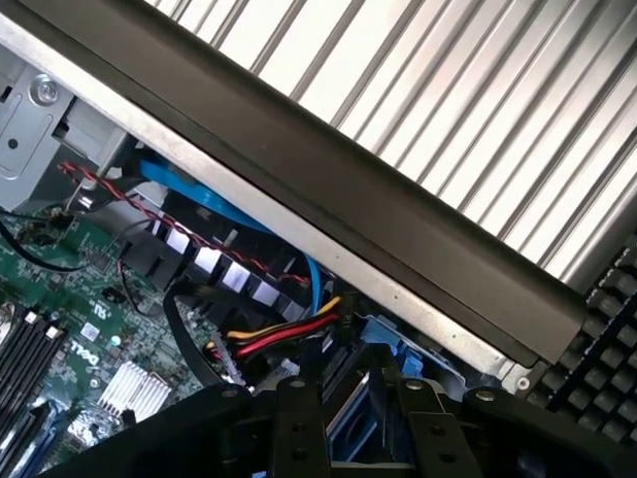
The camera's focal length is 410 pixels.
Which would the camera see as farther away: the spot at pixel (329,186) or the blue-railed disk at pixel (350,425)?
I think the blue-railed disk at pixel (350,425).

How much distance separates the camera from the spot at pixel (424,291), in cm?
About 16.1 centimeters from the camera.

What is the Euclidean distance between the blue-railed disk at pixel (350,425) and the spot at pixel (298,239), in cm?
That's roughly 12.0 centimeters.

